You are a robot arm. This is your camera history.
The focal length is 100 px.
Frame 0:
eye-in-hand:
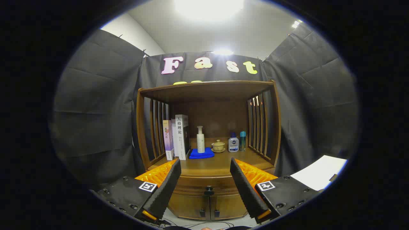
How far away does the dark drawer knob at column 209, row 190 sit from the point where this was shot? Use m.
approx. 0.285m
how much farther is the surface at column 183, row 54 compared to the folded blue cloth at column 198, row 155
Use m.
approx. 0.719m
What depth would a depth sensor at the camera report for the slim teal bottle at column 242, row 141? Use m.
approx. 0.572m
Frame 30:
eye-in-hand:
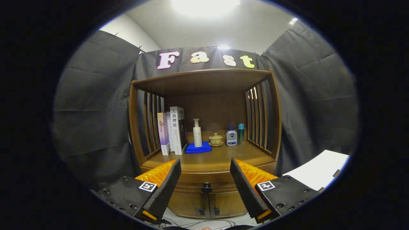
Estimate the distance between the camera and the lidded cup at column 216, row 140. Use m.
approx. 0.554m
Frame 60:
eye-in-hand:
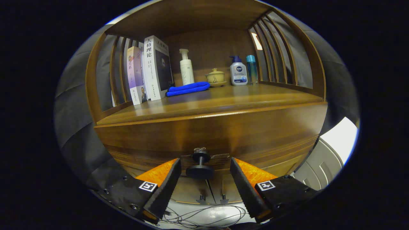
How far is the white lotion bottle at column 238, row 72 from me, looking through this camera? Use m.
approx. 0.327m
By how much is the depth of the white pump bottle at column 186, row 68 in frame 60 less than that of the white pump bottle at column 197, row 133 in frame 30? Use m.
0.235m
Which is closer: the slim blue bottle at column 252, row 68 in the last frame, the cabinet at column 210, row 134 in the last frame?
the cabinet
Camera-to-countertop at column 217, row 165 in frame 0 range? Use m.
approx. 0.421m
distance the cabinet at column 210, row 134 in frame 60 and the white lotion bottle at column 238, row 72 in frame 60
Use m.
approx. 0.310m
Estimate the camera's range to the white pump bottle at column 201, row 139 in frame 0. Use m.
approx. 0.573m
